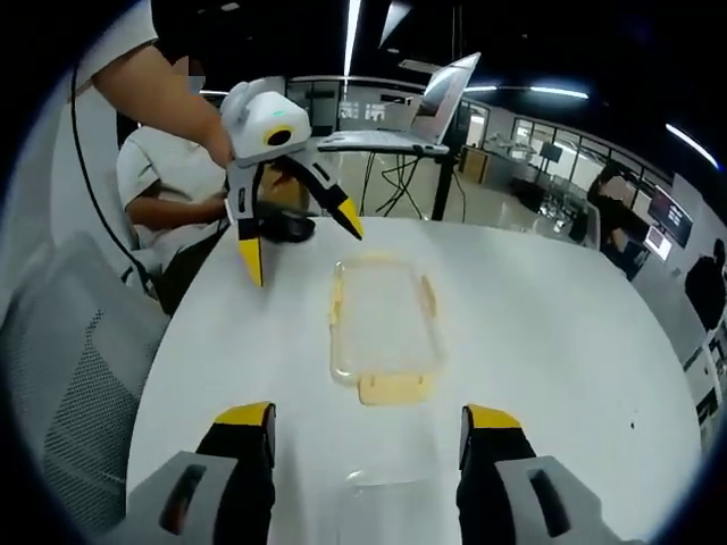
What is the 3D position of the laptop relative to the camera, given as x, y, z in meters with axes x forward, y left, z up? (0.400, -0.171, 0.436)
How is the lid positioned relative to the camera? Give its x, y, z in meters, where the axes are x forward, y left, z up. (0.244, -0.016, -0.040)
